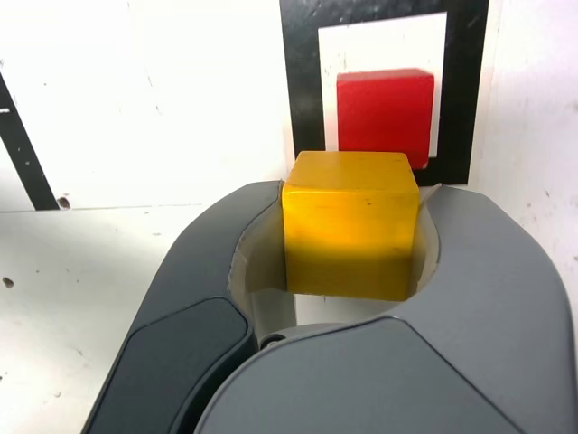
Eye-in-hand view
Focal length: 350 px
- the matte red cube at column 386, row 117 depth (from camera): 14.8 cm
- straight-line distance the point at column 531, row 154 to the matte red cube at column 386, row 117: 10.0 cm
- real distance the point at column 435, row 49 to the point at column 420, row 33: 1.1 cm
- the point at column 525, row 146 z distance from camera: 18.7 cm
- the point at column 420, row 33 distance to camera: 17.1 cm
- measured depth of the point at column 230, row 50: 18.5 cm
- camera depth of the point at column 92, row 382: 32.7 cm
